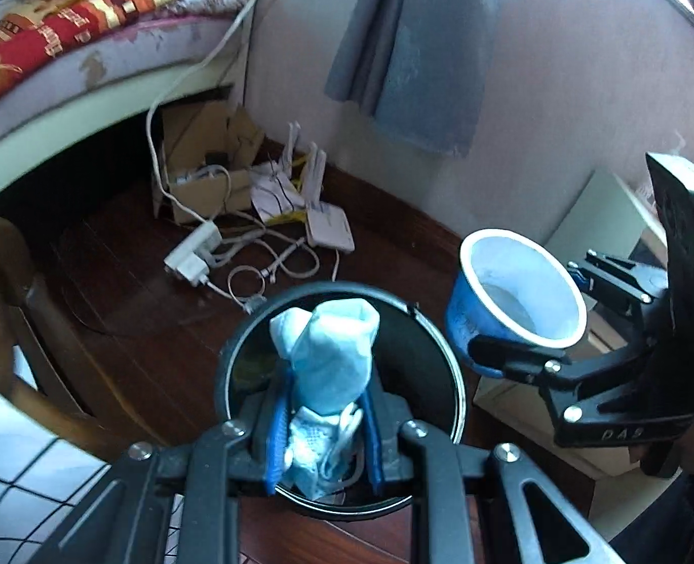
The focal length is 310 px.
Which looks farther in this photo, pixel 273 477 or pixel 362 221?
pixel 362 221

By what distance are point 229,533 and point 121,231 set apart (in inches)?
31.12

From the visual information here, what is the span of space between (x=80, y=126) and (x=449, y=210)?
0.876 metres

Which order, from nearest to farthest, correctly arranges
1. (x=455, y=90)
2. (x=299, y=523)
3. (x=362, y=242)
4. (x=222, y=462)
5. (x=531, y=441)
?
(x=222, y=462)
(x=299, y=523)
(x=455, y=90)
(x=531, y=441)
(x=362, y=242)

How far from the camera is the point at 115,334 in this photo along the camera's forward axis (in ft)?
1.491

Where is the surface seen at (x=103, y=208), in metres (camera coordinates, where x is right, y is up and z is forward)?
(-0.661, 0.212, 0.638)

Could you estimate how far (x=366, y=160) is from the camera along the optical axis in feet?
2.526

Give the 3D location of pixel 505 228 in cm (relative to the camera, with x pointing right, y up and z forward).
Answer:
(39.1, 13.3, 68.5)

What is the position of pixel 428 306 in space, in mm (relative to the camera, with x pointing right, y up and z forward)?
(184, -55, 681)

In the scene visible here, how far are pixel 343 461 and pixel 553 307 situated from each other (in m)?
0.162

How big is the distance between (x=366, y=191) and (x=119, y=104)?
26.09 inches

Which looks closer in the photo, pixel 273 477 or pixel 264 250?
pixel 273 477

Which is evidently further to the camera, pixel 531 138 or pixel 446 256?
pixel 446 256

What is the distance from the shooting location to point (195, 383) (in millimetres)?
450

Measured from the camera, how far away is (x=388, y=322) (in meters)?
0.359

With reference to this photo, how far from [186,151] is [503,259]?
0.861 meters

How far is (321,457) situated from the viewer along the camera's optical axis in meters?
0.091

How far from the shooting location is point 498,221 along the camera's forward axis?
2.247 ft

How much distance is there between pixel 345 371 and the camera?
0.089 m

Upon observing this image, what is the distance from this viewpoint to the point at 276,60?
678 mm

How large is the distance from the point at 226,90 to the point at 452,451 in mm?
979

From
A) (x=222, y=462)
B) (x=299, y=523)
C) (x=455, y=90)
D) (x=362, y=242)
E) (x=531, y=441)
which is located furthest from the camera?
(x=362, y=242)

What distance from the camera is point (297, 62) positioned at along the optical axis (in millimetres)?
662
